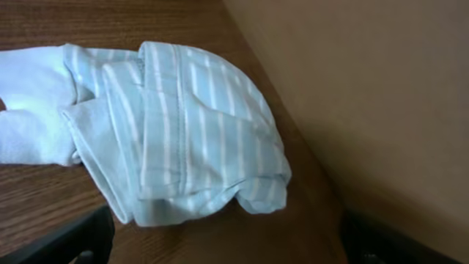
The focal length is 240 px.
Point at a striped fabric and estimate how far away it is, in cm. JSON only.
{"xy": [171, 124], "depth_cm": 12.3}
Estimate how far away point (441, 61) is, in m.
0.132
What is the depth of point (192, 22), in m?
0.213
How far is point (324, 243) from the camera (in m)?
0.182
